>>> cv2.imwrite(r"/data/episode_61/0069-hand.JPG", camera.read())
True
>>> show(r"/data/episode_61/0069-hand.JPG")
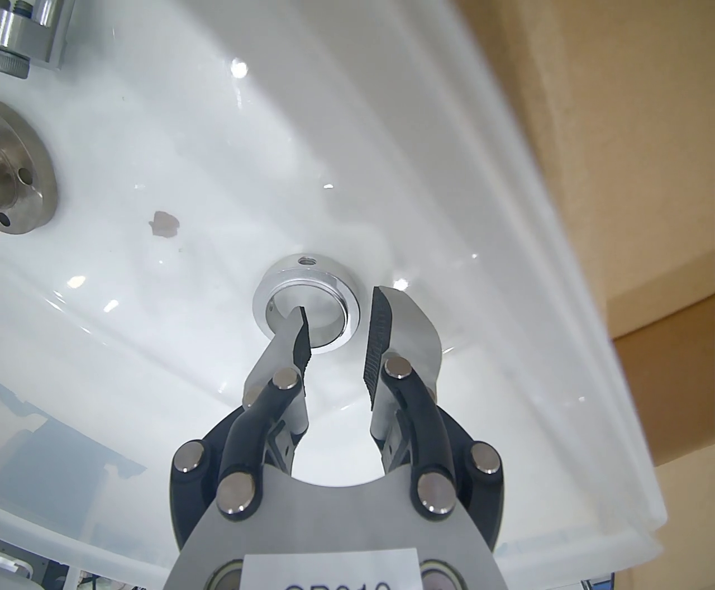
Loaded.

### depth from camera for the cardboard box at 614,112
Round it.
around 9 cm

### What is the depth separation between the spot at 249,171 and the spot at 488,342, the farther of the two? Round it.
around 5 cm

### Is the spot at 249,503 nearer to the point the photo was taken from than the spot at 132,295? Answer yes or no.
yes

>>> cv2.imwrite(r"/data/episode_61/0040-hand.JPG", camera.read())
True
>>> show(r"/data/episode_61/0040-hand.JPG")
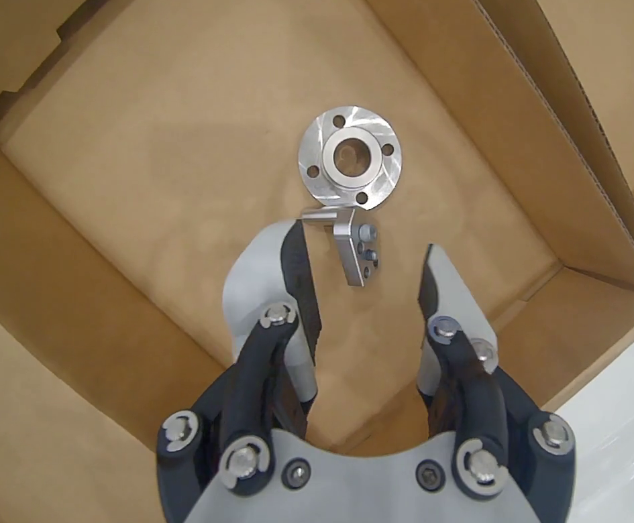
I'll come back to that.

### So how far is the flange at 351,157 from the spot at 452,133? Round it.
around 6 cm

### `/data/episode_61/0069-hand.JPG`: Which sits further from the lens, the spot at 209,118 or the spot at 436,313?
the spot at 436,313

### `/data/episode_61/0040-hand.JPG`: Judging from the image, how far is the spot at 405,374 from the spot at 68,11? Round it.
around 26 cm

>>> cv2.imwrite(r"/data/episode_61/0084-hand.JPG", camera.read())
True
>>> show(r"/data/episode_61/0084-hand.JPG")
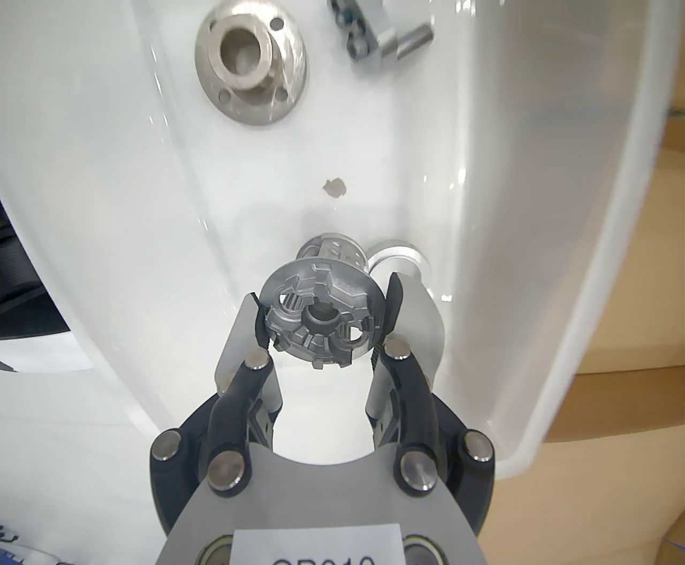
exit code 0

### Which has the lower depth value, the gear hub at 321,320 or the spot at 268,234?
the gear hub at 321,320

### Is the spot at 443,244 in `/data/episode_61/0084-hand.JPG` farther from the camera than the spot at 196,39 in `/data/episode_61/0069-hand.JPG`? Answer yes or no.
yes

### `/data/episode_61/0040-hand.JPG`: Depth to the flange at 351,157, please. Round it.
around 17 cm

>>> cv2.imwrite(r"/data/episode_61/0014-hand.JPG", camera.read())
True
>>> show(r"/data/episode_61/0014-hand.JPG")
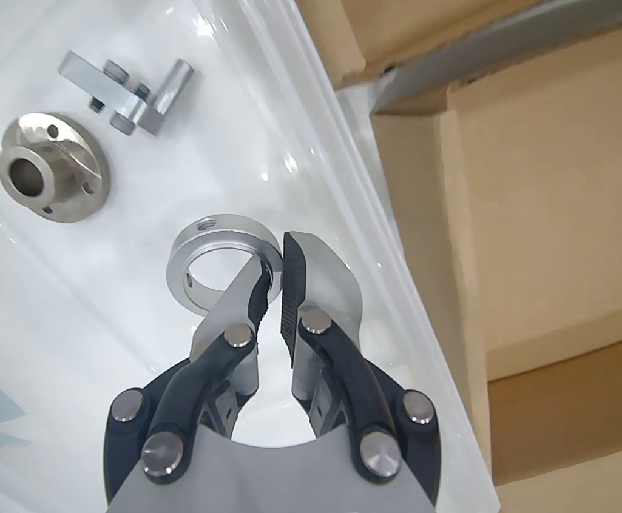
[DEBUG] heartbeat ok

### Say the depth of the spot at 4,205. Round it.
around 15 cm

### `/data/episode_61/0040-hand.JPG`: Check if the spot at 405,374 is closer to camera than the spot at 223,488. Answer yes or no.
no

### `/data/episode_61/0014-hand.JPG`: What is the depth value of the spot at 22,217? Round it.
around 16 cm

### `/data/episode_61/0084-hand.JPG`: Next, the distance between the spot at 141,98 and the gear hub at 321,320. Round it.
around 17 cm

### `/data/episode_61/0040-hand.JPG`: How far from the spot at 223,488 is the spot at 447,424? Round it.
around 5 cm

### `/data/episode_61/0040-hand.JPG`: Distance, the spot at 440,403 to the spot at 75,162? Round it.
around 20 cm

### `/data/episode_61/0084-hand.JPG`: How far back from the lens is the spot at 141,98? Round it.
around 14 cm

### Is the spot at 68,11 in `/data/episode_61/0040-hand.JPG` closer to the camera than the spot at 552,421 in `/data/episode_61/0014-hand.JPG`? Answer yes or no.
yes

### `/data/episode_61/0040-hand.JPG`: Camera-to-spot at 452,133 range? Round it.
around 16 cm

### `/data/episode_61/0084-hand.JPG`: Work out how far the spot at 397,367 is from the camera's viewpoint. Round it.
around 8 cm

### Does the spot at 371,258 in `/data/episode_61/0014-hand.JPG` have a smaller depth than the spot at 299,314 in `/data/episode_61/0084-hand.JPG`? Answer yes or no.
no

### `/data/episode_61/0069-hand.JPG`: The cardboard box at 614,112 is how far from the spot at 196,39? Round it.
around 15 cm

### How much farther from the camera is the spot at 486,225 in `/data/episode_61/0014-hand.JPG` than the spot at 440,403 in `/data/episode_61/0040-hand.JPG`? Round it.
9 cm

